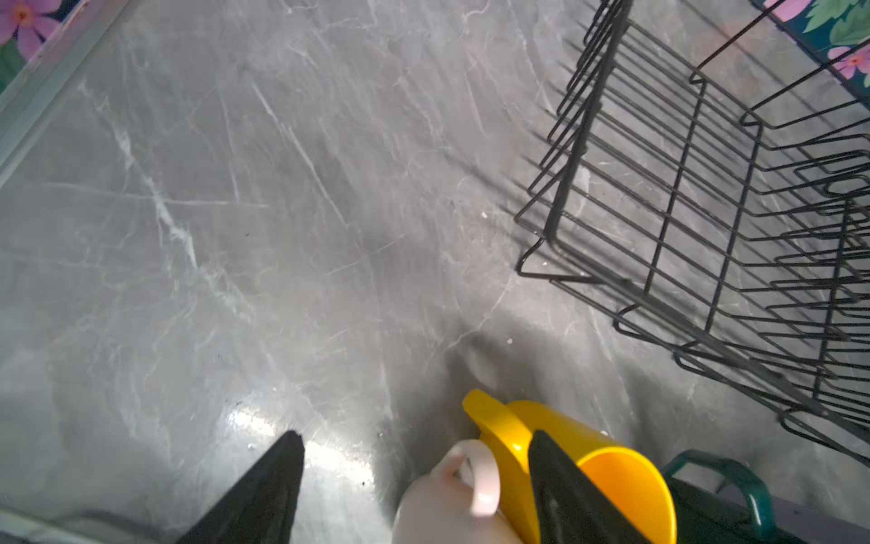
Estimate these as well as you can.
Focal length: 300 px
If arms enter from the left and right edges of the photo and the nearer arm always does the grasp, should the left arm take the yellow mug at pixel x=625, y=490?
No

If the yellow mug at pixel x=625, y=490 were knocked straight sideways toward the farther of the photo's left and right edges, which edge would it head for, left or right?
Left

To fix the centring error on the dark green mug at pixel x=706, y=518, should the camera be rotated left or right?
Right

